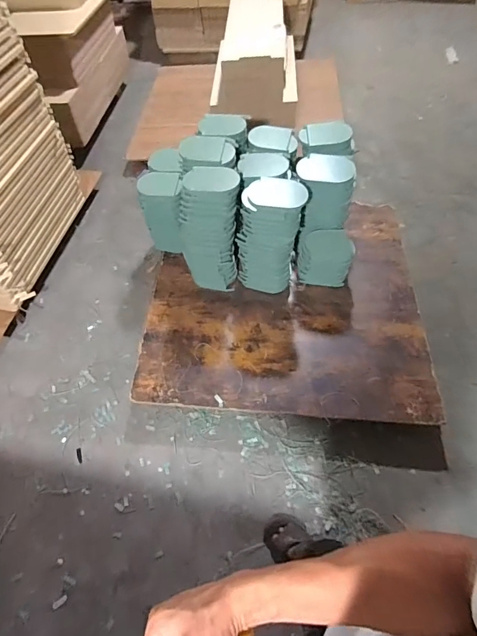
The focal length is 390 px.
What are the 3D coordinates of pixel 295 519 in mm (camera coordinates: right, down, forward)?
(190, 686, 1455)

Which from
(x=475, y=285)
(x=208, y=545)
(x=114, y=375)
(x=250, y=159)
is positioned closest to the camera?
(x=208, y=545)

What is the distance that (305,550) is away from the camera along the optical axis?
1346mm

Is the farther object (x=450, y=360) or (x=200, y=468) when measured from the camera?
(x=450, y=360)

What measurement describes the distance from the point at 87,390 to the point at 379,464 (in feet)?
3.96

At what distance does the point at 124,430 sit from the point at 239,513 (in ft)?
1.76

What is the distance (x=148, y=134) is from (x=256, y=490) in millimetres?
2058

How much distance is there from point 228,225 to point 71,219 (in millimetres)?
1064

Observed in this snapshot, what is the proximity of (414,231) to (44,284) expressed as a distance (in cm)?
207.7

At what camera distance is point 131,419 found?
1.64 metres

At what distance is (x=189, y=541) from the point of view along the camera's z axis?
142.3cm

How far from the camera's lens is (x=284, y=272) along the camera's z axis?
173.0 cm

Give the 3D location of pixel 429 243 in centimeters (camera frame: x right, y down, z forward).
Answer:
(105.1, -43.0, 225.2)

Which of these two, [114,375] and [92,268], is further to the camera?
[92,268]

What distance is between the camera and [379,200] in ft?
7.93

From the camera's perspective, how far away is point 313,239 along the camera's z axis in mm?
1658

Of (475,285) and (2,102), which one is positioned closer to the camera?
(2,102)

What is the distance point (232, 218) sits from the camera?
1.54 m

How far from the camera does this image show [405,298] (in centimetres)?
183.8

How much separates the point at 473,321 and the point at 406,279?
1.436ft

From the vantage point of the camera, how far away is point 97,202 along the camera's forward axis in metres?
2.37

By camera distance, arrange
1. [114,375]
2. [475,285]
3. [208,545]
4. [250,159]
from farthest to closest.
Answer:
[475,285] > [114,375] > [250,159] > [208,545]

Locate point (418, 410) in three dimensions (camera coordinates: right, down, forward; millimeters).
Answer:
(655, 325, 1542)
